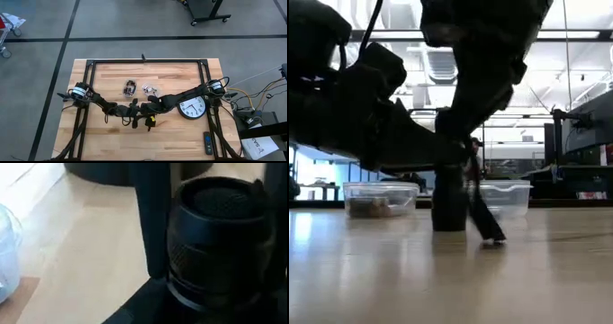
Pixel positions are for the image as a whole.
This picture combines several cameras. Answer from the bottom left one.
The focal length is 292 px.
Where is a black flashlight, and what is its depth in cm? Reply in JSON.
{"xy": [218, 248], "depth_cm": 6.8}
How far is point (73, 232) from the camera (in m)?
0.24
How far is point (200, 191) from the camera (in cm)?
8.0
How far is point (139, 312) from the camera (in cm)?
7.2
